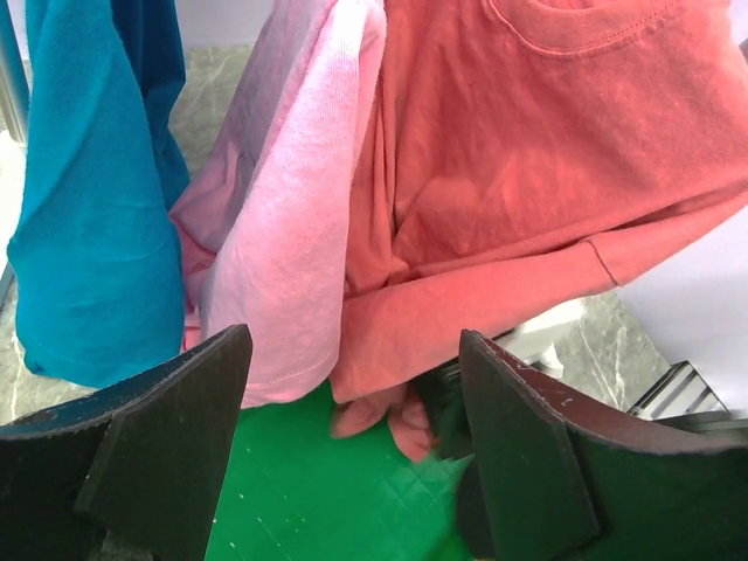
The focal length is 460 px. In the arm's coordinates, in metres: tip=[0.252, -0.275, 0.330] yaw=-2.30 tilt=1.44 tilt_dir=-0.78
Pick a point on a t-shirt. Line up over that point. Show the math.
T-shirt: at (549, 175)
Going straight down, the gripper lands at: (231, 476)
Gap right in the picture: about 0.122 m
Gap up in the picture: about 0.133 m
Picture right, in the arm's axes = (cos(yaw), sin(yaw)) = (cos(-2.30), sin(-2.30)) = (-0.666, -0.746)
Picture up, in the arm's axes = (-sin(yaw), cos(yaw)) = (0.746, -0.666)
Move = gap right * picture right + gap up * picture up = 0.122 * (-0.666, -0.746) + 0.133 * (0.746, -0.666) = (0.018, -0.180) m
Target = tip + move = (0.252, -0.275) + (0.018, -0.180) = (0.270, -0.455) m
Length of the move = sqrt(0.018^2 + (-0.180)^2) = 0.181 m
Lined up already (within 0.02 m)? 0.181 >= 0.02, so no
